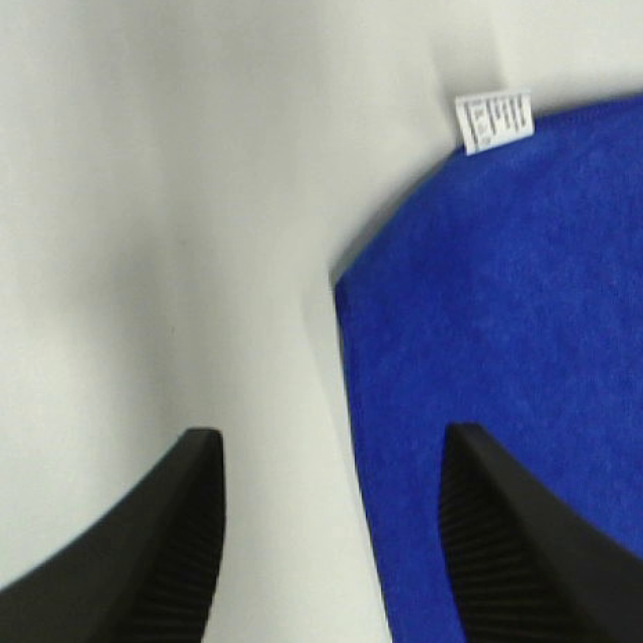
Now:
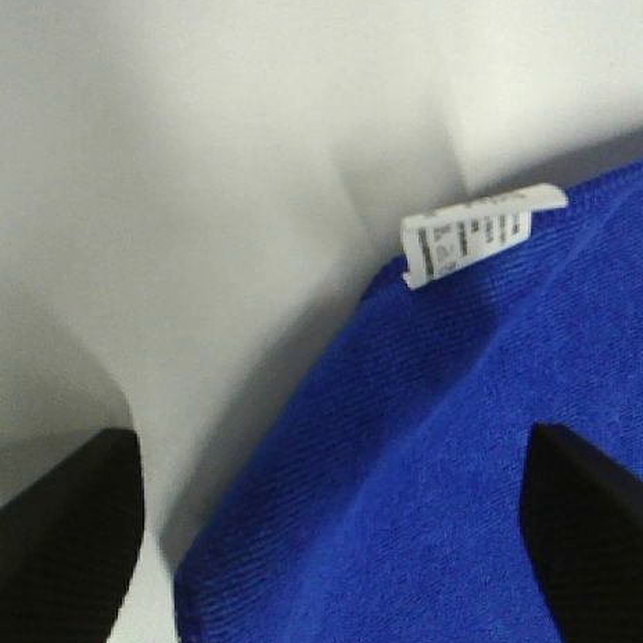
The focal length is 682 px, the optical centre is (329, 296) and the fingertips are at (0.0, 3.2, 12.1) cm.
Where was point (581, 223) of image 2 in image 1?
[571, 133]
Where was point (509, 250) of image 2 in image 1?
[523, 139]
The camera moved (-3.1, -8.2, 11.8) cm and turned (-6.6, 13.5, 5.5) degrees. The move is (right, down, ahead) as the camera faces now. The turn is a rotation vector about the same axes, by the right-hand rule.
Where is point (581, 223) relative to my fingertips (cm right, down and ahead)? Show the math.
Match in image 1: (571, 133)
Lens distortion: small
Corrected for the turn = (571, 133) rotated by (6.6, -13.5, -5.5) degrees = (387, 43)
Shift in x = 387 − 581 = -194 px
Pixels from centre = 387 − 329 = 58 px
Depth = (focal length × move right − pixels from centre × move ahead) / shift = (682 × (-3.1) − 58 × 11.8) / (-194) = (-2114.2 − 684.4) / (-194) = -2798.6 / (-194) = 14.4 cm
Right of the camera = (x − centre x) × depth / focal length = (581 − 329) × 14.4 / 682 = 5.3 cm
Down from the camera = (y − centre y) × depth / focal length = (223 − 296) × 14.4 / 682 = -1.5 cm
Offset = (right, down, depth) − fingertips = (5.3, -1.5, 14.4) − (0.0, 3.2, 12.1) = (5.3, -4.7, 2.3) cm
Between the fingers? no
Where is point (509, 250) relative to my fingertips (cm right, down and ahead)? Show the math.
Match in image 1: (523, 139)
Lens distortion: small
Corrected for the turn = (523, 139) rotated by (6.6, -13.5, -5.5) degrees = (342, 50)
Shift in y = 50 − 250 = -200 px
Pixels from centre = 50 − 296 = -246 px
Depth = (focal length × move down − pixels from centre × move ahead) / shift = (682 × (-8.2) − (-246) × 11.8) / (-200) = (-5592.4 − (-2902.8)) / (-200) = -2689.6 / (-200) = 13.4 cm
Right of the camera = (x − centre x) × depth / focal length = (509 − 329) × 13.4 / 682 = 3.5 cm
Down from the camera = (y − centre y) × depth / focal length = (250 − 296) × 13.4 / 682 = -0.9 cm
Offset = (right, down, depth) − fingertips = (3.5, -0.9, 13.4) − (0.0, 3.2, 12.1) = (3.5, -4.1, 1.3) cm
Between the fingers? no
